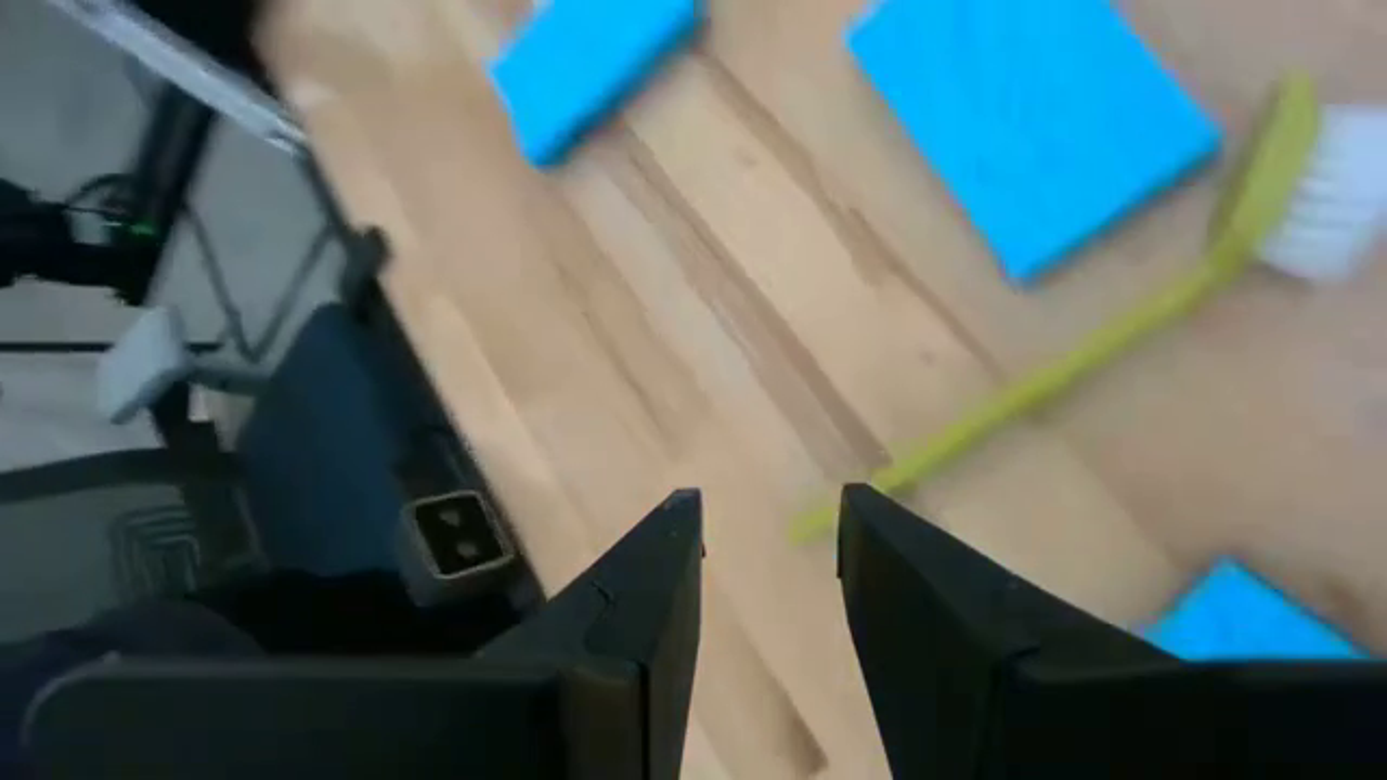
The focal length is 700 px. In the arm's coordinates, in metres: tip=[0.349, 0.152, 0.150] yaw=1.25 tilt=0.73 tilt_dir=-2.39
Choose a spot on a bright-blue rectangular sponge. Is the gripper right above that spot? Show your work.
Bright-blue rectangular sponge: pixel (1056, 128)
Spot straight below the gripper: (1011, 440)
Gap right in the picture ≈ 0.015 m
Gap up in the picture ≈ 0.091 m
Picture right, in the arm's axes = (cos(yaw), sin(yaw)) = (cos(1.25), sin(1.25)) = (0.315, 0.949)
Picture up, in the arm's axes = (-sin(yaw), cos(yaw)) = (-0.949, 0.315)
Move = gap right × picture right + gap up × picture up = 0.015 × (0.315, 0.949) + 0.091 × (-0.949, 0.315) = (-0.082, 0.043) m
Target = tip + move = (0.349, 0.152) + (-0.082, 0.043) = (0.267, 0.195) m
Length of the move = √((-0.082)² + 0.043²) = 0.093 m
Lined up (within 0.02 m)? 0.093 ≥ 0.02, so no
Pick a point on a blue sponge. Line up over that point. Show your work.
Blue sponge: pixel (1236, 620)
Spot straight below the gripper: (1011, 440)
Gap right in the picture ≈ 0.058 m
Gap up in the picture ≈ -0.043 m
Picture right, in the arm's axes = (cos(yaw), sin(yaw)) = (cos(1.25), sin(1.25)) = (0.315, 0.949)
Picture up, in the arm's axes = (-sin(yaw), cos(yaw)) = (-0.949, 0.315)
Move = gap right × picture right + gap up × picture up = 0.058 × (0.315, 0.949) + (-0.043) × (-0.949, 0.315) = (0.059, 0.041) m
Target = tip + move = (0.349, 0.152) + (0.059, 0.041) = (0.408, 0.193) m
Length of the move = √(0.059² + 0.041²) = 0.072 m
Already lined up (within 0.02 m)? 0.072 ≥ 0.02, so no
